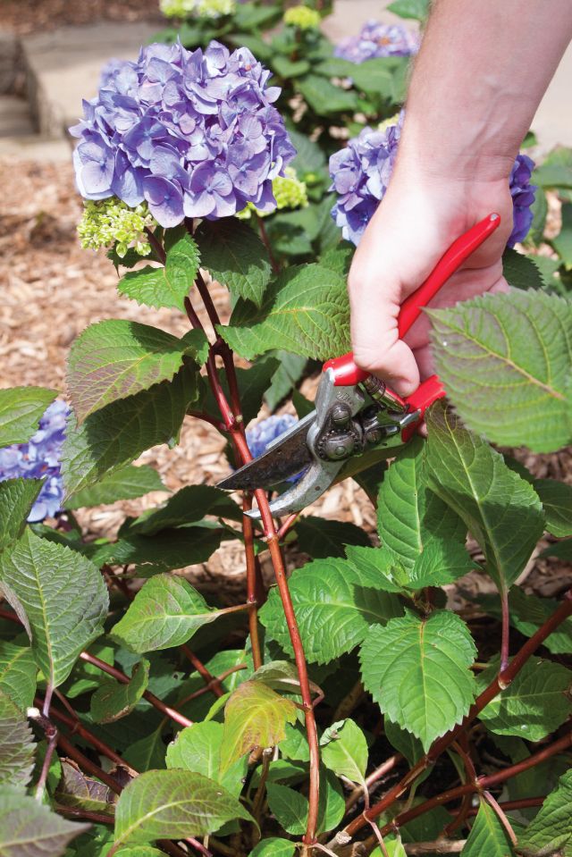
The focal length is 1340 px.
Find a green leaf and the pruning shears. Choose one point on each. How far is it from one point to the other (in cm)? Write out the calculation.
Green leaf: pixel (484, 495), depth ≈ 70.2 cm
Pruning shears: pixel (352, 407), depth ≈ 73.6 cm
Difference across the image ≈ 8.3 cm
Depth difference = 73.6 − 70.2 = 3.4 cm
Straight-line distance = √(difference across the image² + depth difference²) = √(8.3² + 3.4²) = 9.0 cm
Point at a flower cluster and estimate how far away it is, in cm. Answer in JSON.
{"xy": [183, 135], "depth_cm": 72.4}
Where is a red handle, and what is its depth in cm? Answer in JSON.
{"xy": [420, 296], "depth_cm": 74.8}
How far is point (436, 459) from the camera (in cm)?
70.4
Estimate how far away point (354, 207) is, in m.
0.874
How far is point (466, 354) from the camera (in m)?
0.605
